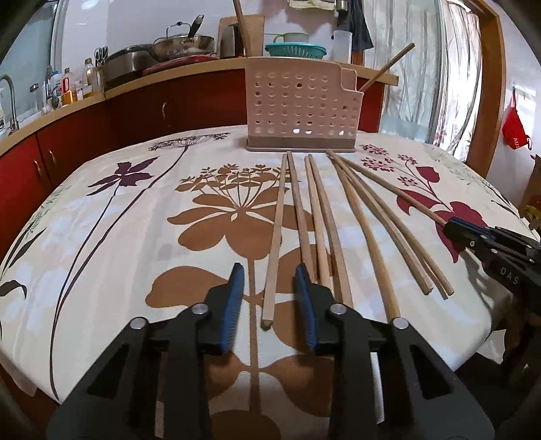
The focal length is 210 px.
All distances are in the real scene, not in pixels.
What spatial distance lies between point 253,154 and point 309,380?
0.285 m

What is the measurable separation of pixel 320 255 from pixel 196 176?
0.181 metres

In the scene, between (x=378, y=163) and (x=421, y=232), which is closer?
(x=421, y=232)

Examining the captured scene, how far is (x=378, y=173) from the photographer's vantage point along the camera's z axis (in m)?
0.261

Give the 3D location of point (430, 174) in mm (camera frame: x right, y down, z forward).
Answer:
(283, -78, 280)

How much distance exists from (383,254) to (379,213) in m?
0.052

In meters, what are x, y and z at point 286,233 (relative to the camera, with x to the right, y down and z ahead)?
(0.013, 0.011, 0.163)

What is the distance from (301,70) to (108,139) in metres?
0.876

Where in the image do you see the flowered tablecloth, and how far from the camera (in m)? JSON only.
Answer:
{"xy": [118, 237], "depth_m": 0.154}

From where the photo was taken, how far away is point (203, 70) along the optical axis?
52.7 centimetres

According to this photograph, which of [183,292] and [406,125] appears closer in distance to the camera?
[183,292]

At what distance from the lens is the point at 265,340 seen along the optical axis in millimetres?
97

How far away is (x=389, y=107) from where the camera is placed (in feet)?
3.782

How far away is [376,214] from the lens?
18.2 centimetres

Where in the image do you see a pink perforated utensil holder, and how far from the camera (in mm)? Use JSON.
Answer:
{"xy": [301, 104], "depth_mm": 266}

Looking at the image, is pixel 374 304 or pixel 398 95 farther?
pixel 398 95

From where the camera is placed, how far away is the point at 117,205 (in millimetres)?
195

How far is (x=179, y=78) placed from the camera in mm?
550

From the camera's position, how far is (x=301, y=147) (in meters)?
0.309
